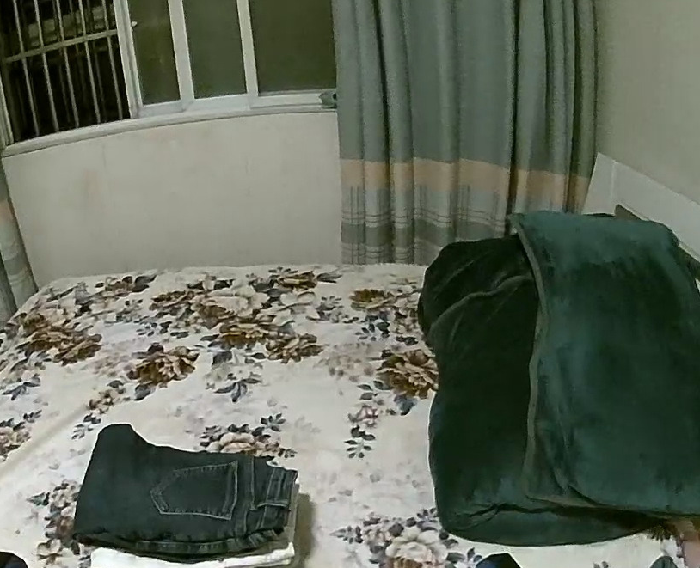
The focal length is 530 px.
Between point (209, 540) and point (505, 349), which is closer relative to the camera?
point (209, 540)

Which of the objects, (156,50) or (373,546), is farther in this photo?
(156,50)

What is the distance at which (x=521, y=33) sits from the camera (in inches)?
66.31

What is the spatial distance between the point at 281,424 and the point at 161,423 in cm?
26.8

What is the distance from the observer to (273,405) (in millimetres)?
1153

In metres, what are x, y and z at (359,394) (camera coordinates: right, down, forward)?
(0.022, 0.252, 1.197)

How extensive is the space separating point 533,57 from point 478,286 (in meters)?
1.030

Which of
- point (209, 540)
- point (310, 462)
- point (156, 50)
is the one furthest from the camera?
point (156, 50)

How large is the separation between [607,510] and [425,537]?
36.3 cm

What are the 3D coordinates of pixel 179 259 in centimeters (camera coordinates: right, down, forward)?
(-66.4, -10.8, 201.9)

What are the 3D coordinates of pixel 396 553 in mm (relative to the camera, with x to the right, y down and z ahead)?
(93, 445, 808)

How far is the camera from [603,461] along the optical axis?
0.817 m

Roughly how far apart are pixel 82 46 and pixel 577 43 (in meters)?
1.898

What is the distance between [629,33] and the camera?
1502mm

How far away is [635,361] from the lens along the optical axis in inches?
35.96

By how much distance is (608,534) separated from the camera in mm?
838

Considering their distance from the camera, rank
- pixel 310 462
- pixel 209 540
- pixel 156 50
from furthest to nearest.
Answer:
1. pixel 156 50
2. pixel 310 462
3. pixel 209 540

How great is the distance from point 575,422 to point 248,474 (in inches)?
22.99

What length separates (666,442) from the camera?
0.808m

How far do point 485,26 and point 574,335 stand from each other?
4.009 ft

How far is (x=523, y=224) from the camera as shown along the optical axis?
3.956 ft

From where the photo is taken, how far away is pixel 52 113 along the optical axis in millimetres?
1928

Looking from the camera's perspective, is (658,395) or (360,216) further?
(360,216)
